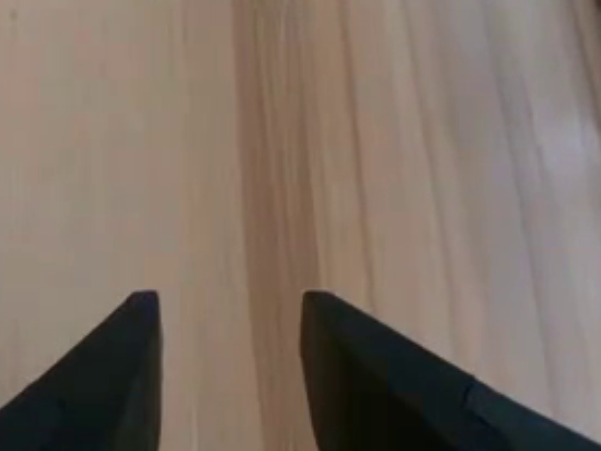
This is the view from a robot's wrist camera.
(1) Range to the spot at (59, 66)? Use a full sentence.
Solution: Measured from the camera, the spot at (59, 66) is 0.170 m away.
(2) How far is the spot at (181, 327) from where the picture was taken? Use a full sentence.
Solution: The distance from the camera to the spot at (181, 327) is 0.179 m.
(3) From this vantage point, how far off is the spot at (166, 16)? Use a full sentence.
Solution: As far as I can tell, the spot at (166, 16) is 0.198 m from the camera.
